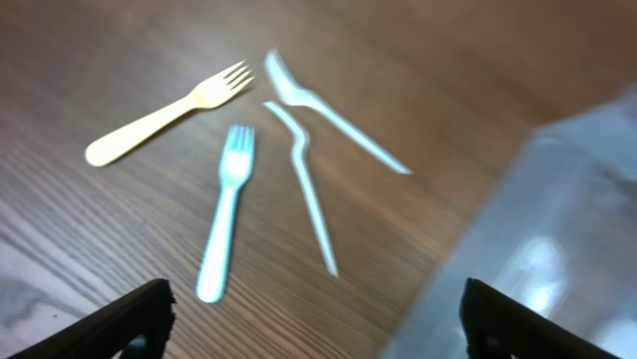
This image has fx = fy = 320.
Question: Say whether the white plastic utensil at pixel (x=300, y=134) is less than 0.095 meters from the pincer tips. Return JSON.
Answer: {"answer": false}

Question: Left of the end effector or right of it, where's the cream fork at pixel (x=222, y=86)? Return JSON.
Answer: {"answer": "left"}

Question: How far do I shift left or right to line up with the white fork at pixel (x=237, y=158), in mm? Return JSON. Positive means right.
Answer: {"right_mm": -74}

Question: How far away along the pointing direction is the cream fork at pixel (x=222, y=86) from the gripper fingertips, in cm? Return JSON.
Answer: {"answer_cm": 23}

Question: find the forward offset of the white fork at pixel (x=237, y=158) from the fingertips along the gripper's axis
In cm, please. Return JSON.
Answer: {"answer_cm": 20}

